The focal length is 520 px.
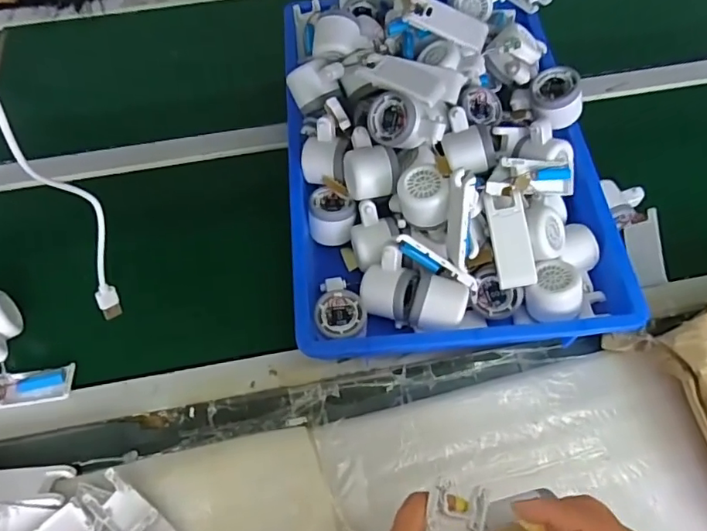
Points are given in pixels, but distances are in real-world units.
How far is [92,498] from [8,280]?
27.9 centimetres

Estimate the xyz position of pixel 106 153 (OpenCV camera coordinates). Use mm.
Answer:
(-363, -164, 770)

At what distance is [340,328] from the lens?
0.561 metres

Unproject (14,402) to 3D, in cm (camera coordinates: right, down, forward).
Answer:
(-37.0, 15.0, 57.2)

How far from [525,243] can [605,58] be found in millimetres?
937

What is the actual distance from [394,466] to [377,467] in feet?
0.056

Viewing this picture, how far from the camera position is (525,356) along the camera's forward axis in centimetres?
59.5

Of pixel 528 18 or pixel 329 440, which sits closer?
pixel 329 440

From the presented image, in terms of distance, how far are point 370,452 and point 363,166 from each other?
1.017ft

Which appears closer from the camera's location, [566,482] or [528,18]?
[566,482]

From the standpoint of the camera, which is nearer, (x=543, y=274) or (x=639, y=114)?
(x=543, y=274)

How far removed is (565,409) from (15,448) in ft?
1.902

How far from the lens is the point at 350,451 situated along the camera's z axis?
0.548m

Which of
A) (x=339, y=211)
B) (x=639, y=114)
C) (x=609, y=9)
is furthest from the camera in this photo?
(x=639, y=114)

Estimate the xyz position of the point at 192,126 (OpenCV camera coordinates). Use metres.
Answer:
(-0.267, -0.230, 0.868)

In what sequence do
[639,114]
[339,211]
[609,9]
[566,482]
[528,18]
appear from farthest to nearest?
[639,114]
[609,9]
[528,18]
[339,211]
[566,482]

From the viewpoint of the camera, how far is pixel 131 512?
51.0 centimetres

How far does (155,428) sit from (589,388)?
0.471 metres

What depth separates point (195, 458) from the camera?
1.771ft

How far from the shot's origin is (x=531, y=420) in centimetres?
56.2

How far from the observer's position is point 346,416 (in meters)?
0.565

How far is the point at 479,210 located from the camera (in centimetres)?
57.2

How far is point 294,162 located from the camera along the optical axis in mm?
642
